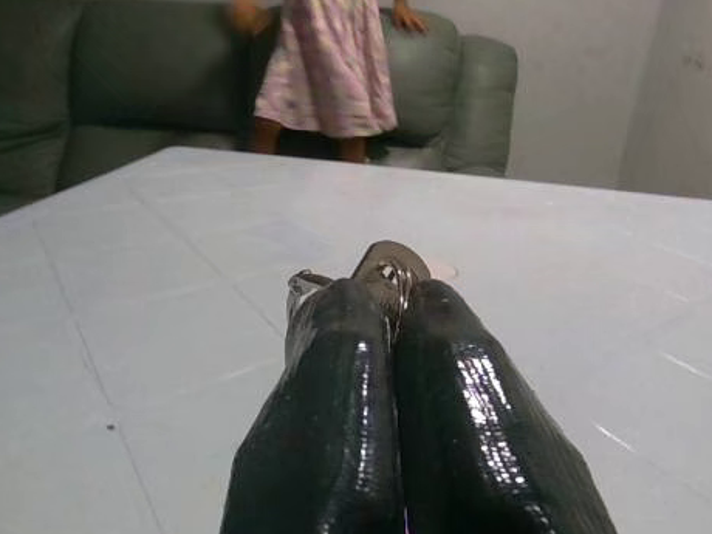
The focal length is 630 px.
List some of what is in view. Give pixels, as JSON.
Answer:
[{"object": "wire ring", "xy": [381, 273]}, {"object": "pink dress", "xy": [325, 25]}]

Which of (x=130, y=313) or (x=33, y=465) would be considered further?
(x=130, y=313)

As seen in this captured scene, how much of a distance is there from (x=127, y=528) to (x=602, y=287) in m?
0.428

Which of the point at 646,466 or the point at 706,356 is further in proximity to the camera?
the point at 706,356

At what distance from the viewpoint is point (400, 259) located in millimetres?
111

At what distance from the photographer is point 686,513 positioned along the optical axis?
0.944ft

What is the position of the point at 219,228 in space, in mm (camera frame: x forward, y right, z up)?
(590, -129, 36)

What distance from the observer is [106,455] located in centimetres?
27.8

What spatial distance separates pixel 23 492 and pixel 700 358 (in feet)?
1.356

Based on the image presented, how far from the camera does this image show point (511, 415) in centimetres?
6.6

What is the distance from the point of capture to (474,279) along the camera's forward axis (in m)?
0.522

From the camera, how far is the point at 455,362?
0.233ft

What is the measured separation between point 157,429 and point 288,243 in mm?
284

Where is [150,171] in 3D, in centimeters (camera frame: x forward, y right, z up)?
(80.8, -26.6, 12.4)

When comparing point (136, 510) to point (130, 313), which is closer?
point (136, 510)

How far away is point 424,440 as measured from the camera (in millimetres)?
67

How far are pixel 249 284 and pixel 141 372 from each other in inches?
5.61

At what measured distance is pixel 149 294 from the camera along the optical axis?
43.7 cm
